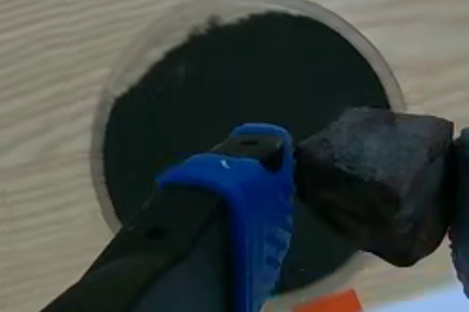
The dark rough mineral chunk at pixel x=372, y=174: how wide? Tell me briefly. 1.2 in or so.
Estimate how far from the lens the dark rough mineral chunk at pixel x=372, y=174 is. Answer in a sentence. That's 5.3 in.
